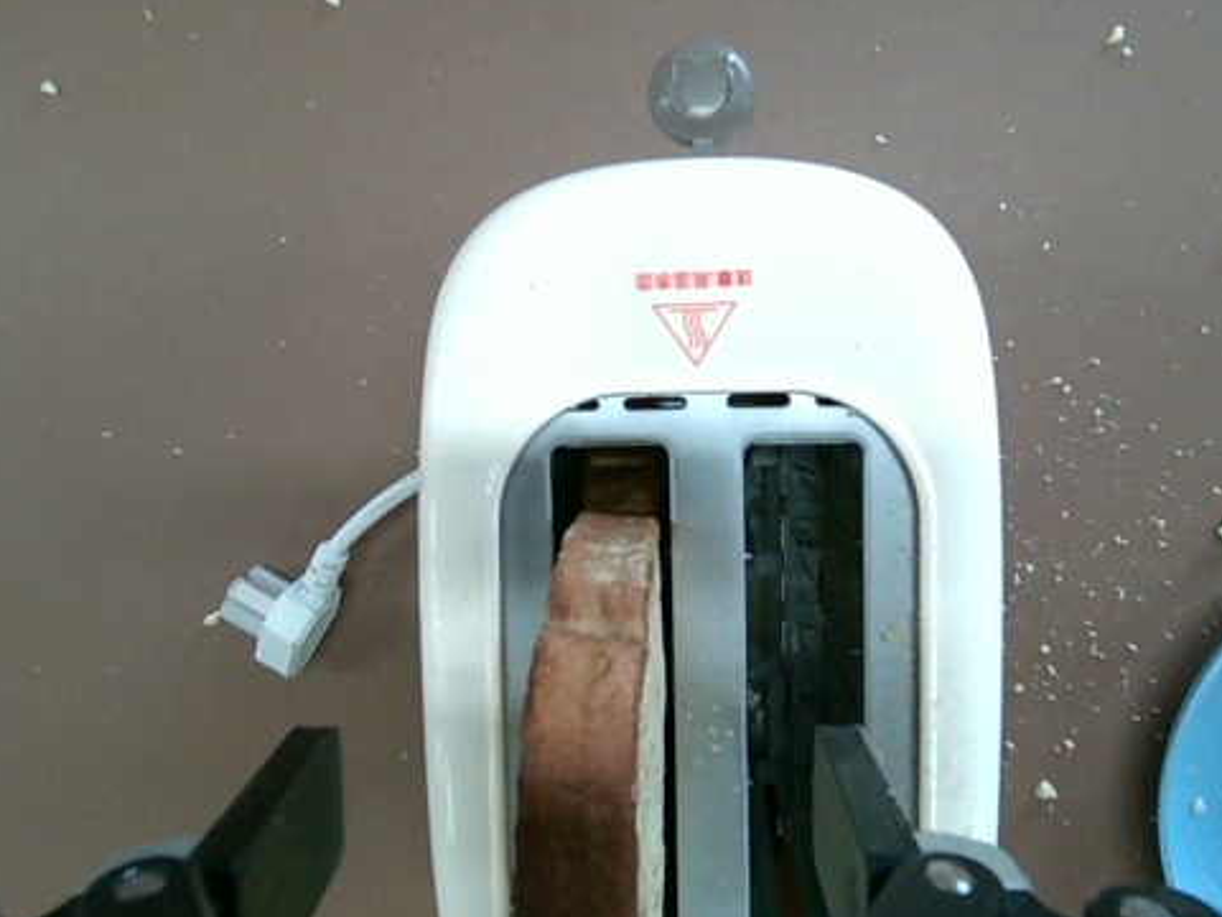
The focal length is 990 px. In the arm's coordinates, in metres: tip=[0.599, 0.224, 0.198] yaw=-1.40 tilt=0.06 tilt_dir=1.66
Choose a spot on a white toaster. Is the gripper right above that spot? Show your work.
White toaster: at (706, 559)
Spot straight below the gripper: (578, 761)
Offset right in the image ≈ 0.022 m
Offset up in the image ≈ 0.021 m
Image right, in the arm's axes = (cos(yaw), sin(yaw)) = (cos(-1.40), sin(-1.40)) = (0.170, -0.985)
Image up, in the arm's axes = (-sin(yaw), cos(yaw)) = (0.985, 0.170)
Move = offset right · image right + offset up · image up = 0.022 · (0.170, -0.985) + 0.021 · (0.985, 0.170) = (0.024, -0.018) m
Goal = tip + move = (0.599, 0.224) + (0.024, -0.018) = (0.623, 0.206) m
Length of the move = √(0.024² + (-0.018)²) = 0.030 m
Lined up (within 0.02 m)? 0.030 ≥ 0.02, so no
